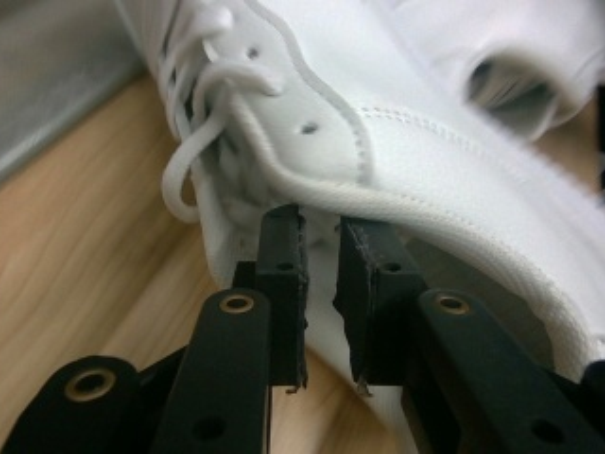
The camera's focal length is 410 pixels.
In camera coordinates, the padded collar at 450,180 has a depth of 4.1 inches.
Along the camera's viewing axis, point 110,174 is 7.4 inches out.
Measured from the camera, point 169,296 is 6.5 inches away.
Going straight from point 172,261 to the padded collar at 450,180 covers 4.7 inches.
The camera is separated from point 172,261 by 6.9 inches.
